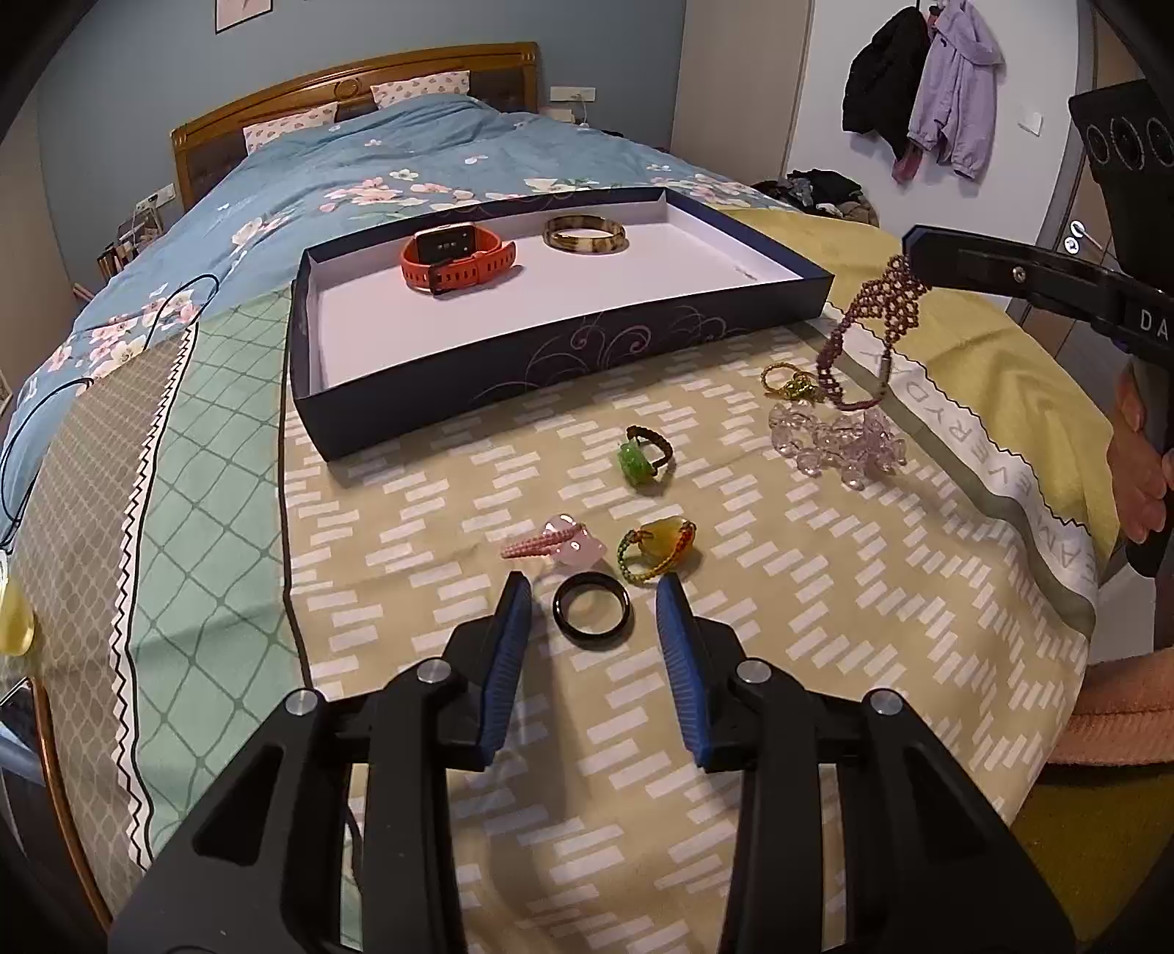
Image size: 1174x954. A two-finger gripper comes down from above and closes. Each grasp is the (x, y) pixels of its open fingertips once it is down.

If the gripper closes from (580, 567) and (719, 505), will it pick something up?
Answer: Yes

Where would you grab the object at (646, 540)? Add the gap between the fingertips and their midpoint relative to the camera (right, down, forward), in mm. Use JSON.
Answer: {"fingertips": [[599, 520], [722, 564]], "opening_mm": 42, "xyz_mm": [22, 22, 142]}

